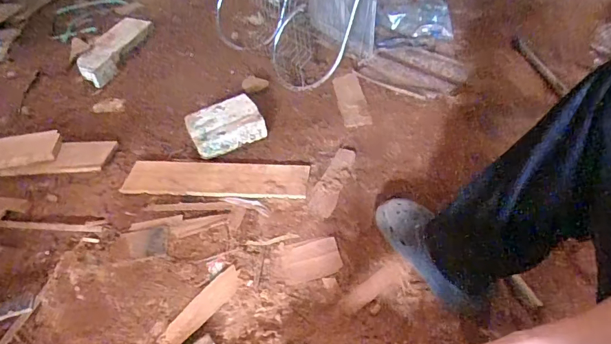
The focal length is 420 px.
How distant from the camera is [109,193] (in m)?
0.932

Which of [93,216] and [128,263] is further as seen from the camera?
[93,216]

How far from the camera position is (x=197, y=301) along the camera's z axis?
72.5 cm

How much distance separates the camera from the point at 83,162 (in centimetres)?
99.4

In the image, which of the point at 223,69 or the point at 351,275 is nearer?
the point at 351,275

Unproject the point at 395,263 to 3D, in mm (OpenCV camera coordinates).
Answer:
(171, 172, 793)

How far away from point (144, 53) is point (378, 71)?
79.0cm

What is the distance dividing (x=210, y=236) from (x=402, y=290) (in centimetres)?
37.9

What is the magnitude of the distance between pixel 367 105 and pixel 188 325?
2.320 feet

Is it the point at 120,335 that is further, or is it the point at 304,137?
the point at 304,137

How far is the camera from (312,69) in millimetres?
1262

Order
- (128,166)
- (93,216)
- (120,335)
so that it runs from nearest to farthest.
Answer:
(120,335) → (93,216) → (128,166)

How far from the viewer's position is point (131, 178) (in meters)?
0.954

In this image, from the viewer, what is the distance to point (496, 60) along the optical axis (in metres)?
1.462

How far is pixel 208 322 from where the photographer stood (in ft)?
2.336

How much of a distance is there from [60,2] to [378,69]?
132.4 centimetres

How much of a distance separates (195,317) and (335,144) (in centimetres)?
51.6

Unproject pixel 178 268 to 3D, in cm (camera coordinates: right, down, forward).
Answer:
(-23.8, 18.1, 78.7)

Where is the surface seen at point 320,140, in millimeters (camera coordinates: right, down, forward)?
(38, -79, 1040)

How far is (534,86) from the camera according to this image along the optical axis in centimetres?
141.6

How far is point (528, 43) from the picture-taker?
149.1cm

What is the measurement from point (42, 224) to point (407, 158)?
812 millimetres

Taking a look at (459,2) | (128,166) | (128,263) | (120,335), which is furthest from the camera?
(459,2)
